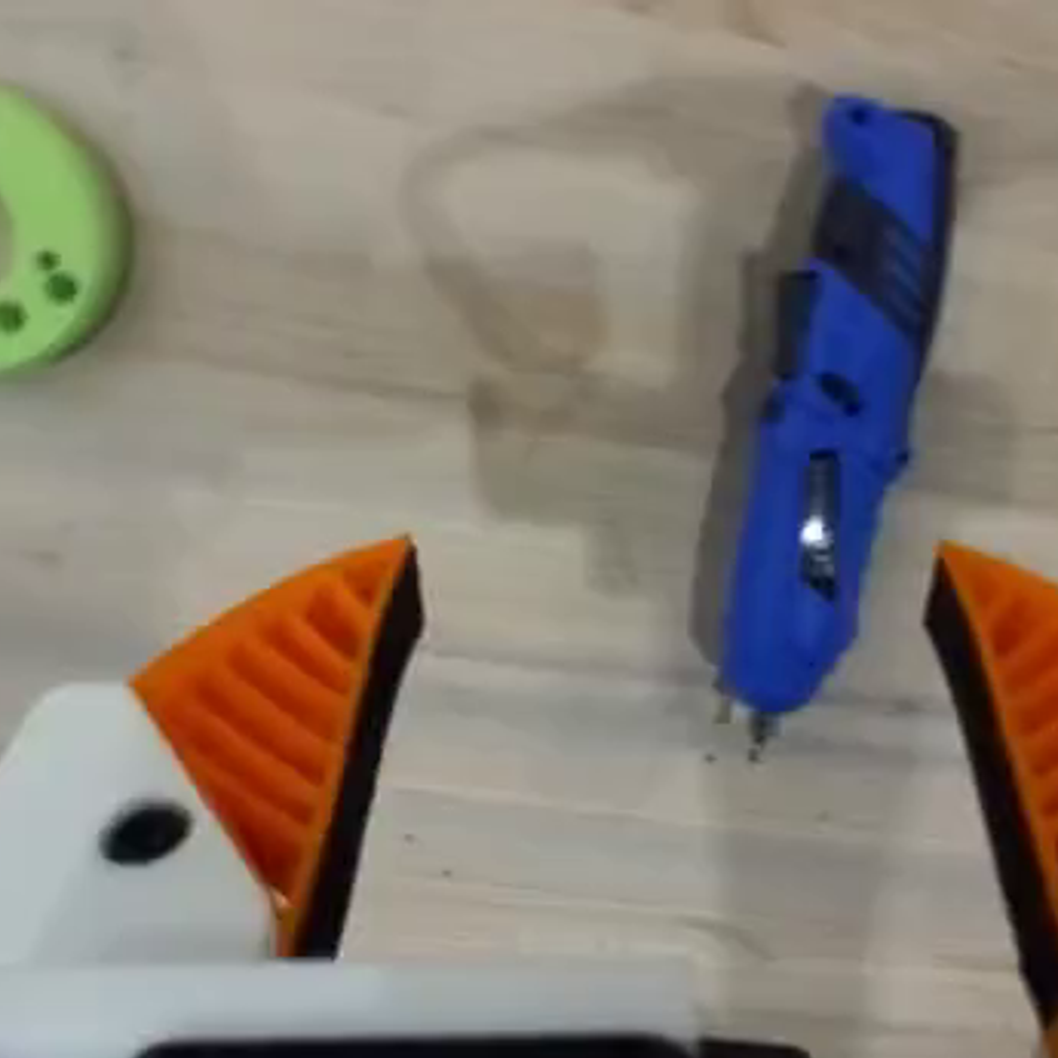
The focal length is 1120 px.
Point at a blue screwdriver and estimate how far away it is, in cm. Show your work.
Pixel: (860, 295)
Edge pixels: (760, 417), (907, 447)
Size in the image = sqrt((907 - 760)^2 + (447 - 417)^2) = 150 px
Real size: about 5.1 cm
Depth = focal length * real size / size in the image = 1120 * 5.1 / 150 = 38.1 cm
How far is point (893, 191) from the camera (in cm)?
34.5
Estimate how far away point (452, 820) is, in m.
0.431
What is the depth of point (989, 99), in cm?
37.9
